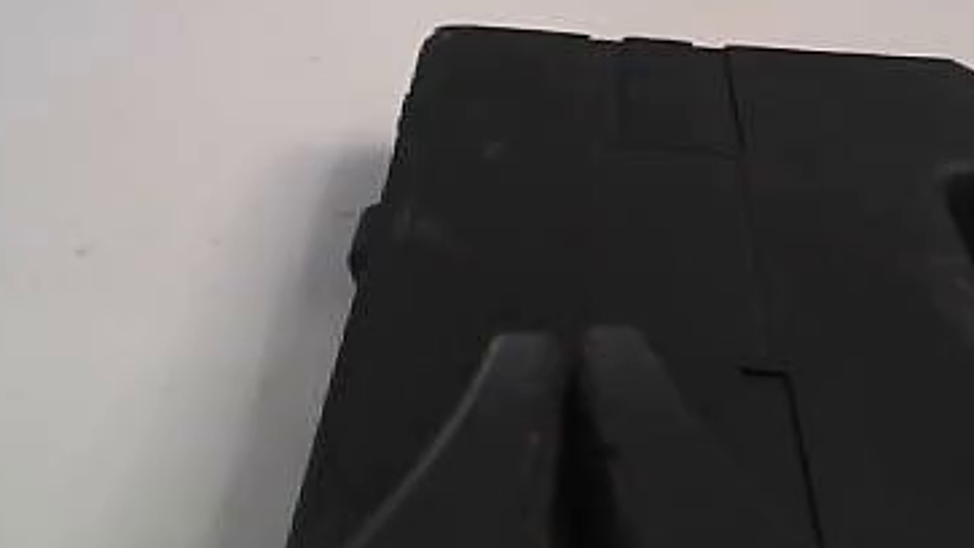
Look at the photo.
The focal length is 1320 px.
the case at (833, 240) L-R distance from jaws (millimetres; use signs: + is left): -71
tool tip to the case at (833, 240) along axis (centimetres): 21.7
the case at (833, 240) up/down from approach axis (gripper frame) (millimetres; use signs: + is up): -80
